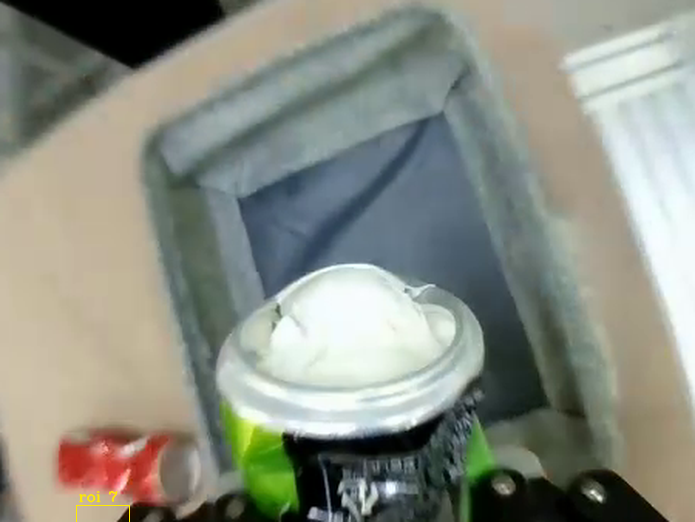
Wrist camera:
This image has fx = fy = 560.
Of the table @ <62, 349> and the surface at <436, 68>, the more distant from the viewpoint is the table @ <62, 349>.
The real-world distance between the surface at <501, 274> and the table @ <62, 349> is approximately 37.6 centimetres.
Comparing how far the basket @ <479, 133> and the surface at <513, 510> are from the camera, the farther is the basket @ <479, 133>.
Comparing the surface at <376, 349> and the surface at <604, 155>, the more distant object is the surface at <604, 155>.
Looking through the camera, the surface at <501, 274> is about 34.1 centimetres away.
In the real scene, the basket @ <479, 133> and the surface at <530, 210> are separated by 9.6 centimetres, point to point.
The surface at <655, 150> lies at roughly 44.6 centimetres from the camera.
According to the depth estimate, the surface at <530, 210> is 27.2 centimetres from the camera.
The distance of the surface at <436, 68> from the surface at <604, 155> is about 12.3 centimetres.
